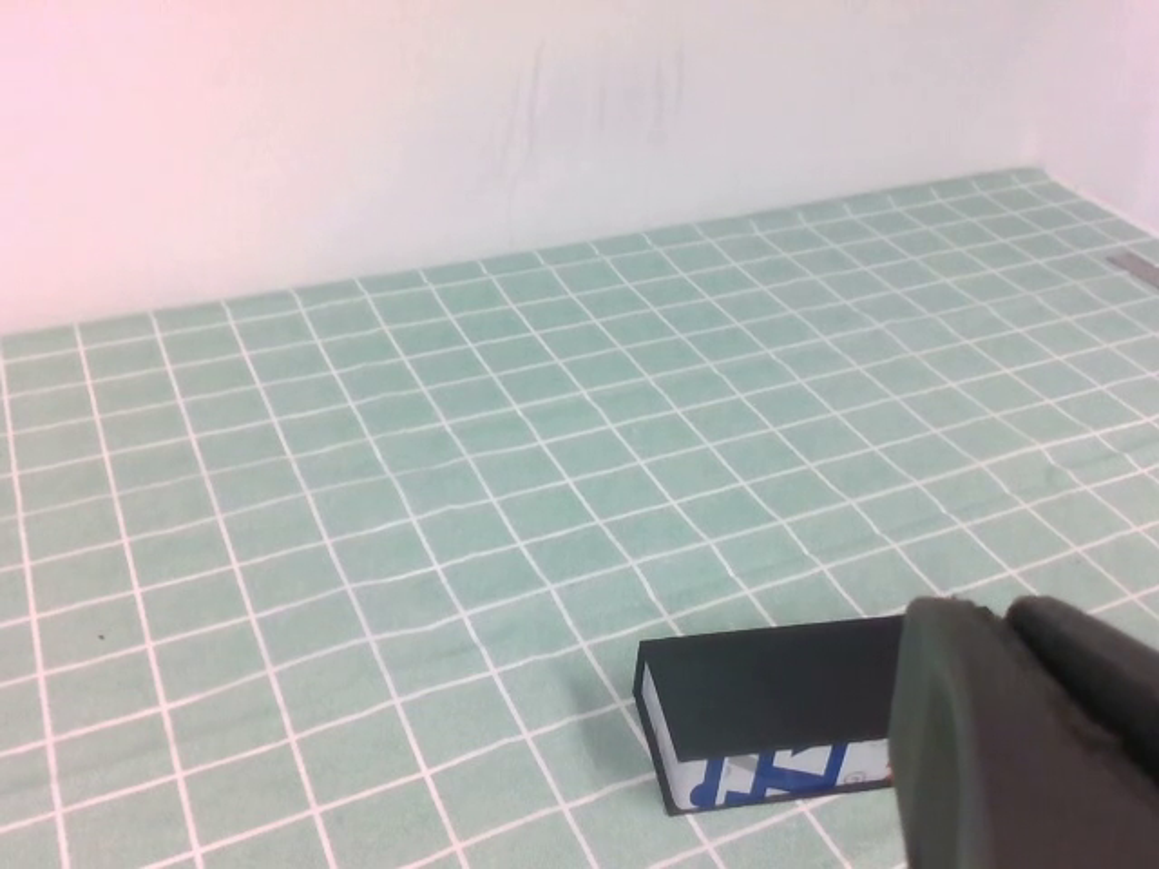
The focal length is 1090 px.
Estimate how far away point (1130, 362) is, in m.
0.767
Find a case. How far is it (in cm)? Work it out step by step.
Pixel: (772, 708)
Opposite edges: (764, 629), (782, 798)
Span in pixels = sqrt((782 - 764)**2 + (798 - 629)**2) = 170 px
Real span ~ 7.1 cm
Distance = focal length * real span / span in pixels = 1090 * 7.1 / 170 = 45.5 cm
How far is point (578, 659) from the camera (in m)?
0.541
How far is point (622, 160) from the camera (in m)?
0.847
